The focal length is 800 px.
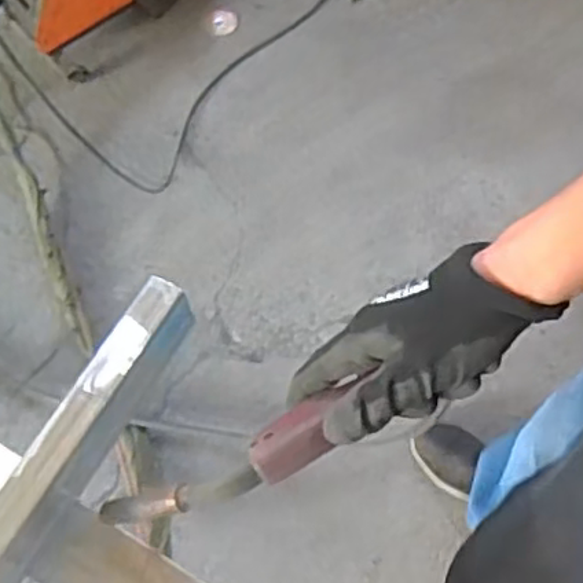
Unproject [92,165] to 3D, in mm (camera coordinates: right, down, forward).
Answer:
(-415, -263, 1633)

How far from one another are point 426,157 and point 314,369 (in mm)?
1197

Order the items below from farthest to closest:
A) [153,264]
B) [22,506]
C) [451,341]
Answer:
[153,264] > [22,506] > [451,341]

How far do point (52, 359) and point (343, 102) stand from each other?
0.804 m

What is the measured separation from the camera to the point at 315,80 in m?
1.724

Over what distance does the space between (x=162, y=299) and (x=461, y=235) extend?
3.504 ft

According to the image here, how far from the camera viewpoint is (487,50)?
172.1 centimetres

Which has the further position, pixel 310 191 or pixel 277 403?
pixel 310 191

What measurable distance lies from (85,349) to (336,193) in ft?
1.906

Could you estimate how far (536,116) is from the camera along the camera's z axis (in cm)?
165.9

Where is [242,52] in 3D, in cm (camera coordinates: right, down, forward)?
(-11.0, -53.9, 176.4)

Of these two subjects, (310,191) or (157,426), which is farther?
(310,191)

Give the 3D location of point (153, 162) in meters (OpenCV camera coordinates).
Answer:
(-0.284, -0.265, 1.613)

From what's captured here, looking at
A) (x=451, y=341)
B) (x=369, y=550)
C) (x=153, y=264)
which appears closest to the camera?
(x=451, y=341)

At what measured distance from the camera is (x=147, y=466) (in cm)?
137.0

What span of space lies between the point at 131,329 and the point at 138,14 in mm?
1335

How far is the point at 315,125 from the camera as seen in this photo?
1687 mm

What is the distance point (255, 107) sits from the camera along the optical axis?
1700mm

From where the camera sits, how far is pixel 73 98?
165.6cm

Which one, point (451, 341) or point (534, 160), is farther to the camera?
point (534, 160)

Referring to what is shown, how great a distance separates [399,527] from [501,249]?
3.157 feet

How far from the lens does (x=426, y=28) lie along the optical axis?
175.3cm

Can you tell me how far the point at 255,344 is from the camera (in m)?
1.475
